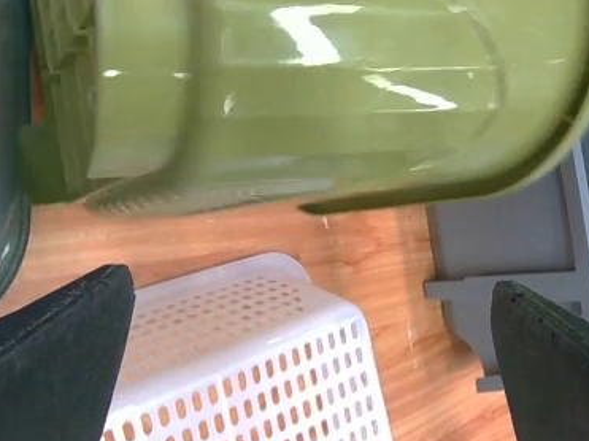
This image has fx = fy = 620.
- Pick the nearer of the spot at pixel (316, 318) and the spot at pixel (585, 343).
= spot at pixel (585, 343)
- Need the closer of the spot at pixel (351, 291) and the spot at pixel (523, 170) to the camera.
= spot at pixel (523, 170)
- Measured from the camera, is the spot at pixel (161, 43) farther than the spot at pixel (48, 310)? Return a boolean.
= true
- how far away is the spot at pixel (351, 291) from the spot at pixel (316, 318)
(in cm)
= 15.9
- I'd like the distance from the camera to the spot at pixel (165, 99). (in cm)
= 16.5
